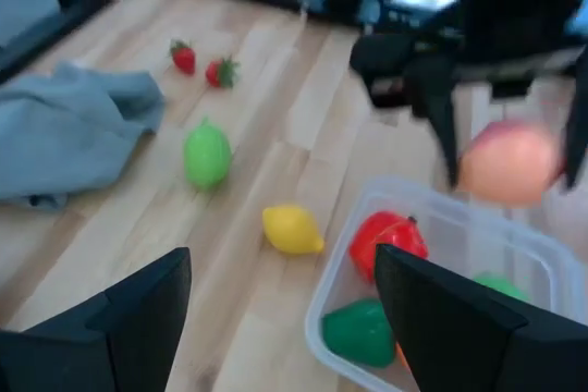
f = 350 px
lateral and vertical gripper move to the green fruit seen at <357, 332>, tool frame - right by 6.7 cm, down by 11.9 cm
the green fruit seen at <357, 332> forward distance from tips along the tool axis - 10.6 cm
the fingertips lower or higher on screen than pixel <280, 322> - higher
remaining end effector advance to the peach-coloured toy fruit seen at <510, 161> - 8.2 cm
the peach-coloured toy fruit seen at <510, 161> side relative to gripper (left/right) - right
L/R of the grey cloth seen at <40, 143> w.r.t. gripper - left
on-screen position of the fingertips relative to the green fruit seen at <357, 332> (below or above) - above
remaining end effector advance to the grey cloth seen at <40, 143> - 23.3 cm
